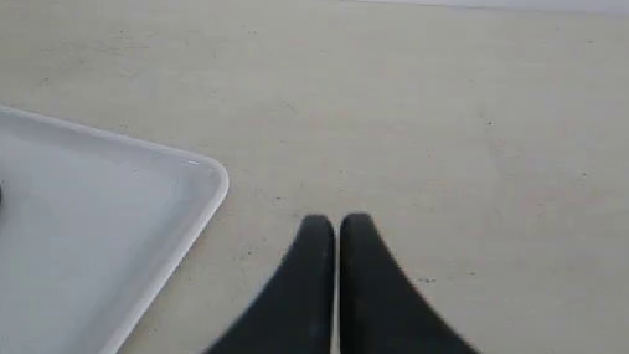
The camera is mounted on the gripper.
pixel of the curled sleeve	not in frame
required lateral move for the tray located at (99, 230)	left
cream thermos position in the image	not in the image
